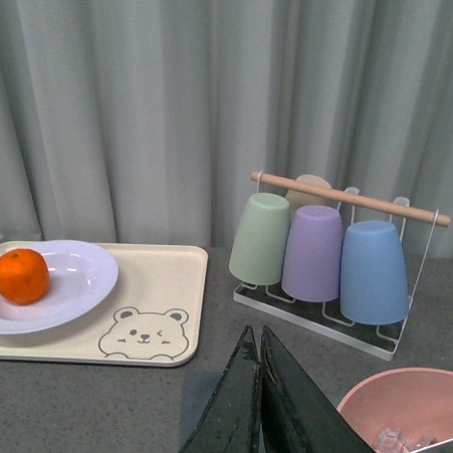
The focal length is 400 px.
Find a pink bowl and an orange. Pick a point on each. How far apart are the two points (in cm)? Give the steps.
Pink bowl: pixel (441, 404), depth ≈ 36.3 cm
Orange: pixel (19, 273), depth ≈ 55.5 cm
Gap across the image ≈ 49.1 cm
Depth gap = 55.5 − 36.3 = 19.2 cm
Distance = √(gap across the image² + depth gap²) = √(49.1² + 19.2²) = 52.7 cm
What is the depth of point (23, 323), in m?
0.532
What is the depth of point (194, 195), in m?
0.697
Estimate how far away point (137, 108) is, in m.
0.618
